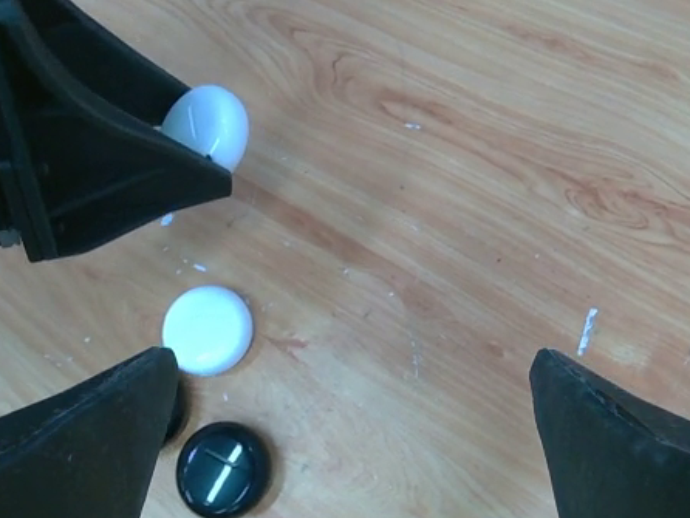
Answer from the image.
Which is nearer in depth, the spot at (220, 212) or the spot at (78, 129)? The spot at (78, 129)
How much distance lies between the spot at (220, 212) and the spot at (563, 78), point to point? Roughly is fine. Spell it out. Twenty-two centimetres
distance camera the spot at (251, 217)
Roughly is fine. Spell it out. Thirty-six centimetres
